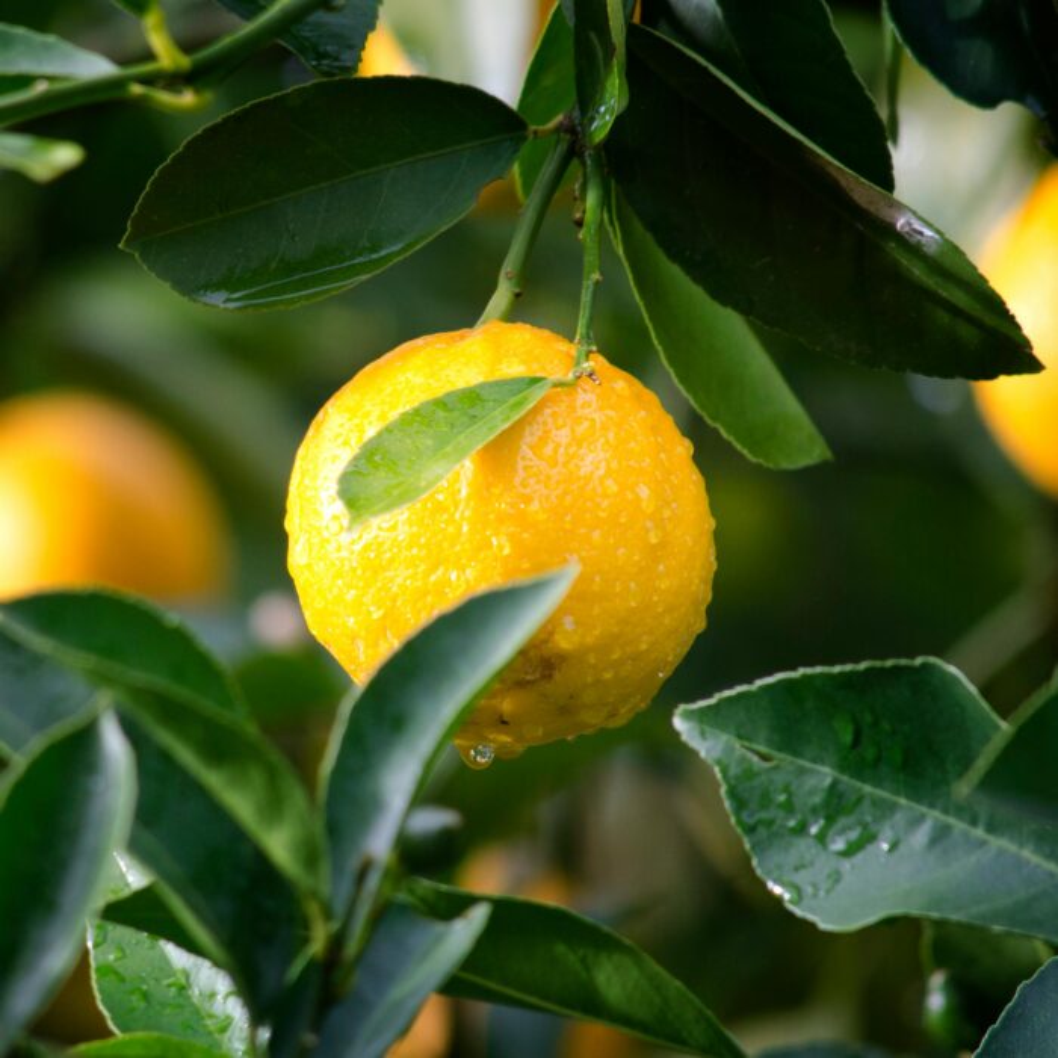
The lemon stem at 590,257 has a depth from the camera of 41.0 cm.
The depth of the green leaf at 797,228 is 42.3 cm.
The estimated distance from the lemon stem at 590,257 to the green leaf at 797,228 is 3.5 cm.
